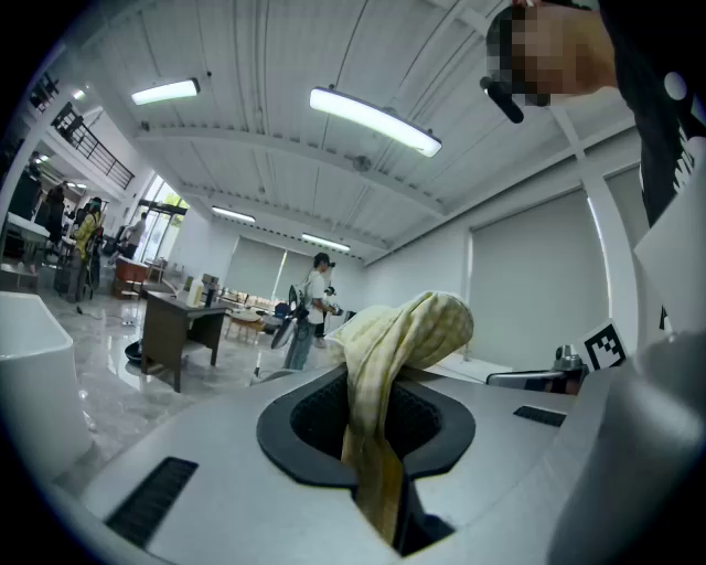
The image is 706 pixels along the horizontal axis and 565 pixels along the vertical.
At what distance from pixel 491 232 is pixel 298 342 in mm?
2847

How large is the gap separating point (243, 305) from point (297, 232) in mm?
2529

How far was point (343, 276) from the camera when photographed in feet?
15.736

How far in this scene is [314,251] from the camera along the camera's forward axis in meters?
4.681

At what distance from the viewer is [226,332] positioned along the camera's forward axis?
252.0 cm

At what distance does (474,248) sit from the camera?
2.039 metres

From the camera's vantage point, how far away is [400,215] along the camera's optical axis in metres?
2.826

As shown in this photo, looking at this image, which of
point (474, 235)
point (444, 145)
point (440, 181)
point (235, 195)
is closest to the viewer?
point (444, 145)

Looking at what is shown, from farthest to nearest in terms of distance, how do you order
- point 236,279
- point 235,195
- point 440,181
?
point 236,279 > point 235,195 > point 440,181

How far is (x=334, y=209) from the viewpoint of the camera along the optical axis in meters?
3.105

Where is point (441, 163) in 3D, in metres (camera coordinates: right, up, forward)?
(1.017, 1.401, 1.591)

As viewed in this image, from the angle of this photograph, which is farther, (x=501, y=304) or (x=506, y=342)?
(x=501, y=304)

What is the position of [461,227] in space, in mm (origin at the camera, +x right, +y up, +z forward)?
(1579, 815, 2173)

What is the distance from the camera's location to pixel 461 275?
2.004 meters

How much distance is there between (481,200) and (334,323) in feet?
15.332

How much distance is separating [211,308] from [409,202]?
2.667 metres

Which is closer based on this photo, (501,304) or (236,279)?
(501,304)

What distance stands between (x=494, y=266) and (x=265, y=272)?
494.5 centimetres

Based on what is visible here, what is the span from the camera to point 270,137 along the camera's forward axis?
1550mm

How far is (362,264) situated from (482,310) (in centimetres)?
362.1

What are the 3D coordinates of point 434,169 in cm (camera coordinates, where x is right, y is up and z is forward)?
(96.4, 139.0, 170.4)

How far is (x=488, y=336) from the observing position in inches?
63.48

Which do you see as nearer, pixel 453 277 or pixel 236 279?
pixel 453 277
